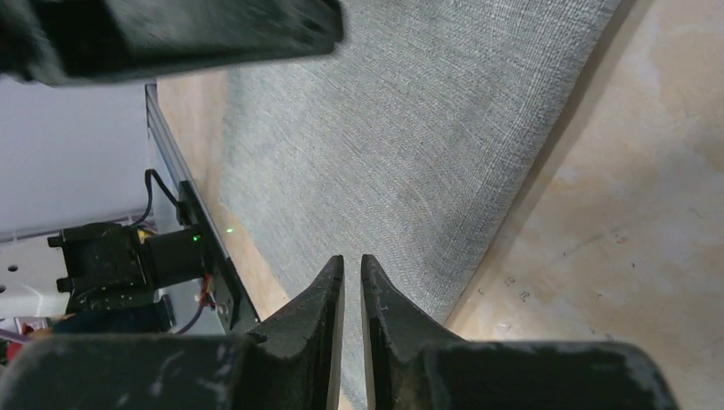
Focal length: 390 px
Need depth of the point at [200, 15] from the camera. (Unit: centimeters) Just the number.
10.9
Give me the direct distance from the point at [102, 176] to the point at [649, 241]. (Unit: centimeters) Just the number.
78.5
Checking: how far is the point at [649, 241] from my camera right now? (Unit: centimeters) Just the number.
10.1
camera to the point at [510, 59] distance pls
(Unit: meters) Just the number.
0.123
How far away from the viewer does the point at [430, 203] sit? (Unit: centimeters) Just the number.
16.3
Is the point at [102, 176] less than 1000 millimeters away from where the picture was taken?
yes
